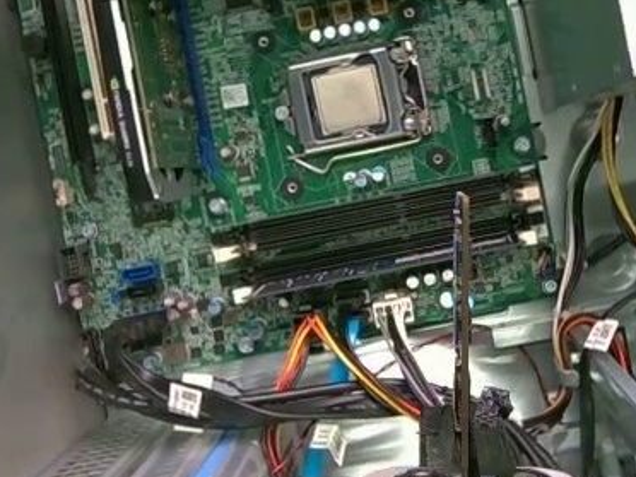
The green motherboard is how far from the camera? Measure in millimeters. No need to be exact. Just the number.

344

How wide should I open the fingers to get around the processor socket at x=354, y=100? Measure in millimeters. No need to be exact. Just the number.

47

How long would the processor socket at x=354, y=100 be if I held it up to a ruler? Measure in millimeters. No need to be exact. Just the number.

68

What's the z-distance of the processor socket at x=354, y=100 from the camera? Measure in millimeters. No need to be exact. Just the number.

339

